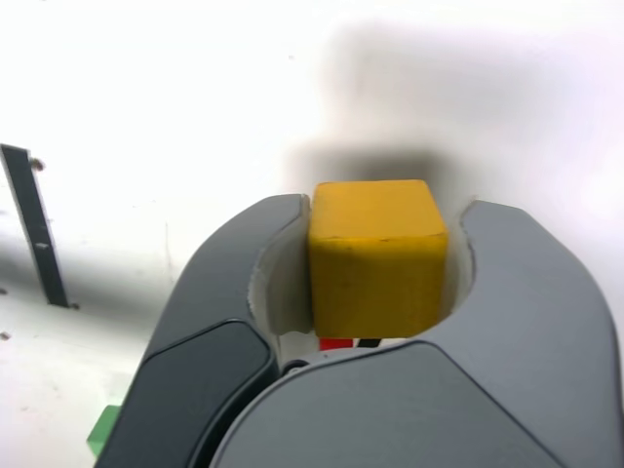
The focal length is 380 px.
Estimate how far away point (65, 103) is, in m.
0.225
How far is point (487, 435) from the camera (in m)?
0.049
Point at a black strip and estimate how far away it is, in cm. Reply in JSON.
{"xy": [16, 161], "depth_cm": 25.1}
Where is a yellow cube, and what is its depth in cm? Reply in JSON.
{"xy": [371, 272], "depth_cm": 10.7}
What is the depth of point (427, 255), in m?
0.103
